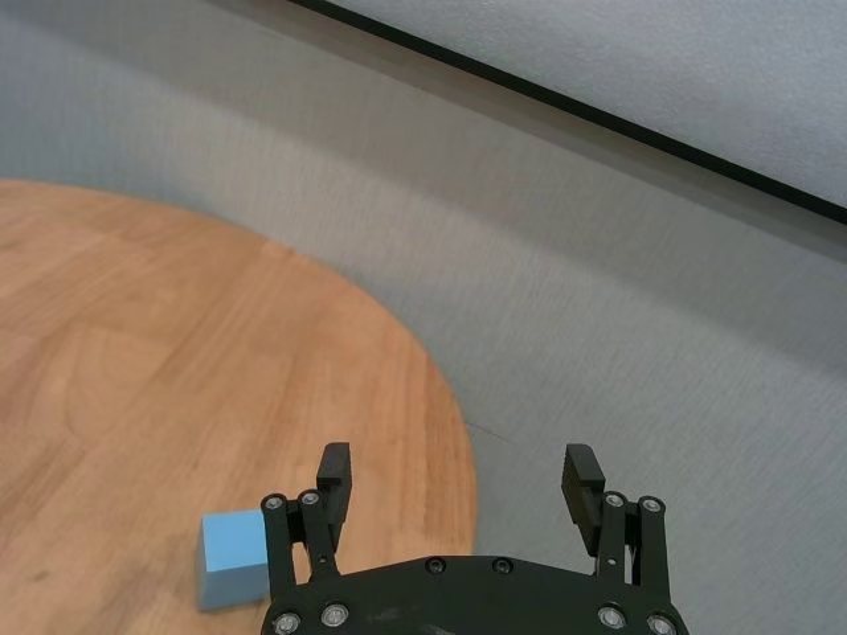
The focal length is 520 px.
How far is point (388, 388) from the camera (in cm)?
43.0
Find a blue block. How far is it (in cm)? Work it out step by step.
Location: (230, 543)
Opposite edges: (228, 512), (233, 605)
Span in pixels = √((233 - 228)² + (605 - 512)²) = 93 px
Physical span ≈ 4.2 cm
Depth = focal length · physical span / span in pixels = 520 · 4.2 / 93 = 23.5 cm
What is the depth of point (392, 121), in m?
0.512
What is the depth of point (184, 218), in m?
0.568
